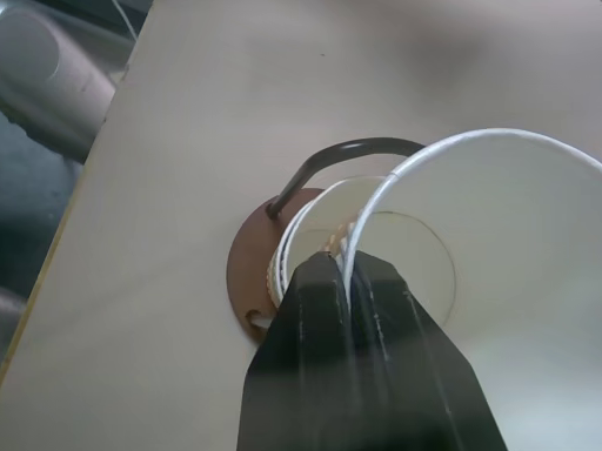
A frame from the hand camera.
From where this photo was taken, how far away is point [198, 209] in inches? Approximately 10.9 inches.
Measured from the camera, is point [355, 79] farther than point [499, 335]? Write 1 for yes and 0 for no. 1
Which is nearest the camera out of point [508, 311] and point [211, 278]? Point [508, 311].
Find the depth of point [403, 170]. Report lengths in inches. Approximately 3.4 inches.
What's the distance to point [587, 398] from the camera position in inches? Approximately 3.8 inches.
